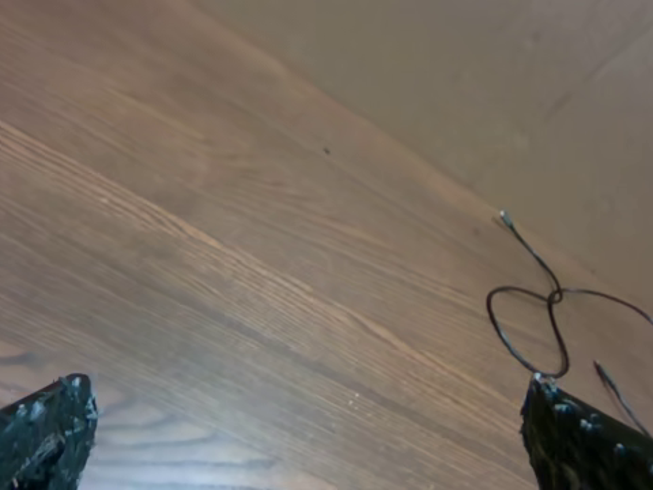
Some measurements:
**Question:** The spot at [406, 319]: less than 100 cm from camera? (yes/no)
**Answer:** yes

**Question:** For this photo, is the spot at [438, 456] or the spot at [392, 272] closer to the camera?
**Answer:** the spot at [438, 456]

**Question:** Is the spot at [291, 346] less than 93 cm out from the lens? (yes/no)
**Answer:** yes

